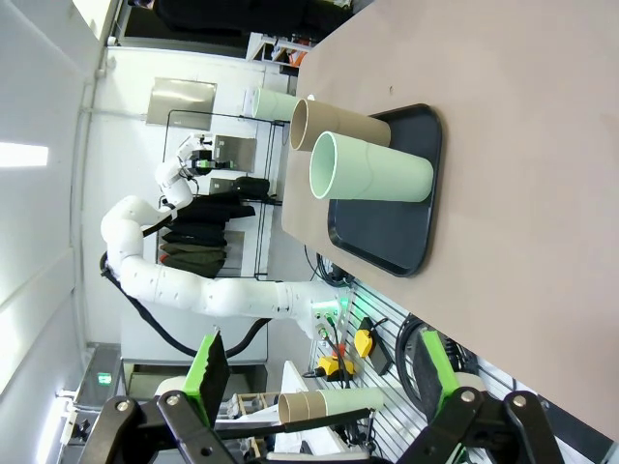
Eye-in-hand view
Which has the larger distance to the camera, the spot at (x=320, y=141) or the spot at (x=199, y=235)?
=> spot at (x=199, y=235)
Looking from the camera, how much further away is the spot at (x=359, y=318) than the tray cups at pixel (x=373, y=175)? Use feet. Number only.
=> 1.7
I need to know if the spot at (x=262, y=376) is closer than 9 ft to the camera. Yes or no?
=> no
